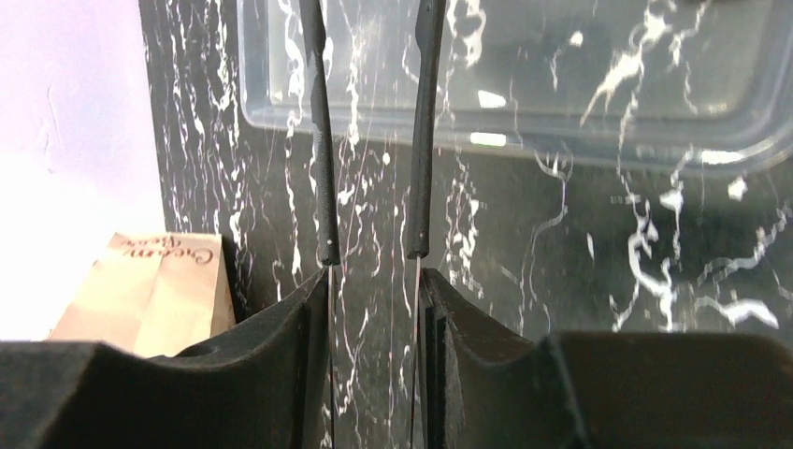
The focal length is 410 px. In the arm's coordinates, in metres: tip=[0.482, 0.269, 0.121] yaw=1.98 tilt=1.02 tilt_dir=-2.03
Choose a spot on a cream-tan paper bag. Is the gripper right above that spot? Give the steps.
Cream-tan paper bag: pixel (150, 306)
Spot straight below the gripper: (514, 238)
Offset right in the picture ≈ -0.300 m
Offset up in the picture ≈ -0.090 m
Picture right, in the arm's axes = (cos(yaw), sin(yaw)) = (cos(1.98), sin(1.98)) = (-0.398, 0.917)
Picture up, in the arm's axes = (-sin(yaw), cos(yaw)) = (-0.917, -0.398)
Move = offset right · picture right + offset up · picture up = -0.300 · (-0.398, 0.917) + (-0.090) · (-0.917, -0.398) = (0.202, -0.239) m
New position = tip + move = (0.482, 0.269) + (0.202, -0.239) = (0.684, 0.030) m
Length of the move = √(0.202² + (-0.239)²) = 0.313 m
Lined up (within 0.02 m)? 0.313 ≥ 0.02, so no
